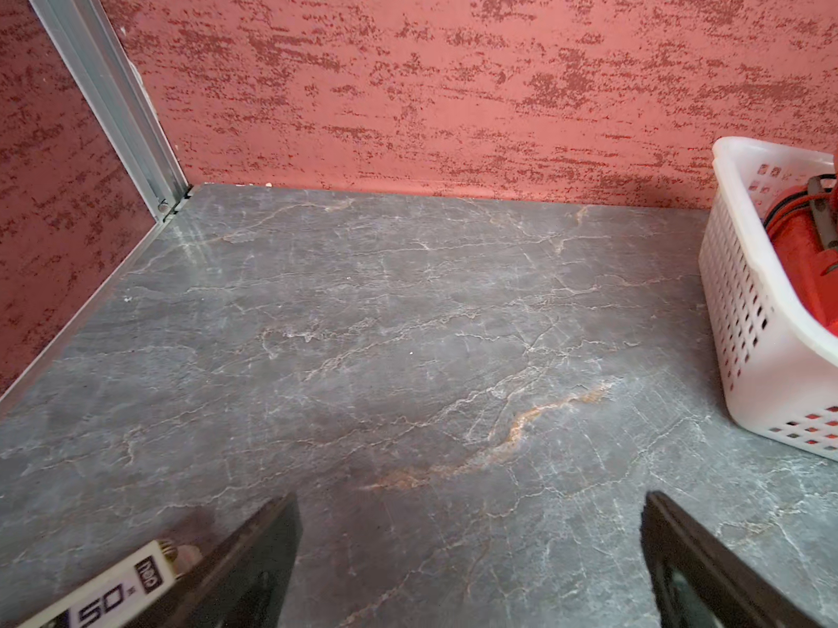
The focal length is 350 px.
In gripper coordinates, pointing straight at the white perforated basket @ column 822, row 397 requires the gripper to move down.
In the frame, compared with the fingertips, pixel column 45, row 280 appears higher.
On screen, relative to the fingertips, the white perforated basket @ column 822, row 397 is higher.
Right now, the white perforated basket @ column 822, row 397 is 20 cm from the gripper tips.
